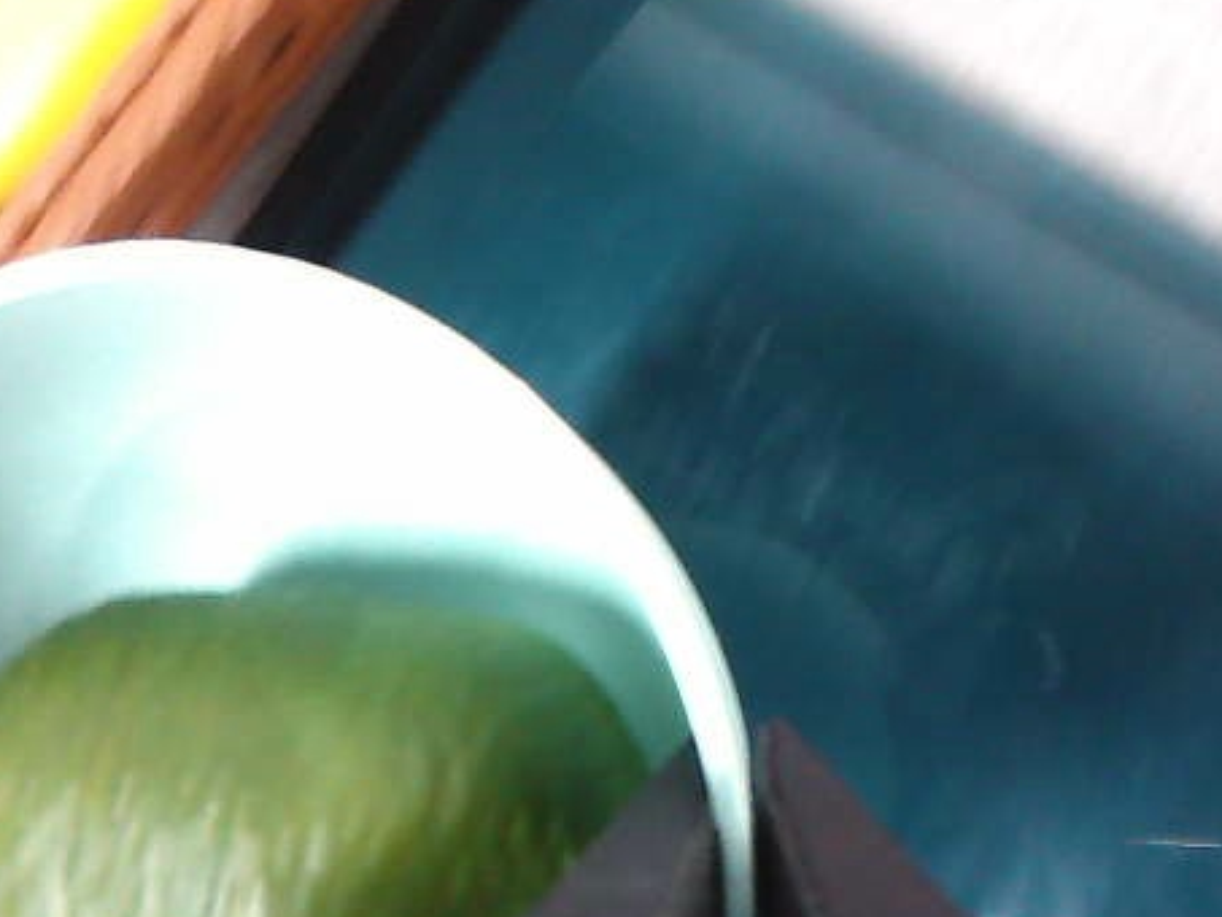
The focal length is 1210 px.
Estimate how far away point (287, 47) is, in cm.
24.1
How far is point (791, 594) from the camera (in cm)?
23.4
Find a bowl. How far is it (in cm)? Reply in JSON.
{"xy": [106, 422], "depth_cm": 14.2}
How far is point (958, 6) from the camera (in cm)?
24.6
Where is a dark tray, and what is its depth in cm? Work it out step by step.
Pixel: (1155, 592)
Edges: (758, 719), (1119, 198)
Size in the image = sqrt((1119 - 758)**2 + (719 - 198)**2) = 634 px
Real size ~ 12.2 cm
Depth = focal length * real size / size in the image = 1210 * 12.2 / 634 = 23.3 cm
